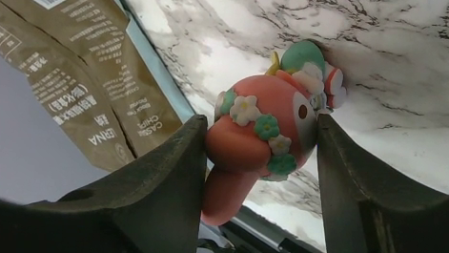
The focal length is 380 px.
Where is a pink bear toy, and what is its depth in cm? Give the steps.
Position in the image: (261, 137)
Edge pixels: (231, 88), (291, 172)
Apparent span = √((291 - 231)² + (172 - 88)²) = 103 px
True span ≈ 3.8 cm
Depth = focal length · true span / apparent span = 380 · 3.8 / 103 = 14.0 cm
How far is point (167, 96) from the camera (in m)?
0.285
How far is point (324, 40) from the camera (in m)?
0.161
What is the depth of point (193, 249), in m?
0.114
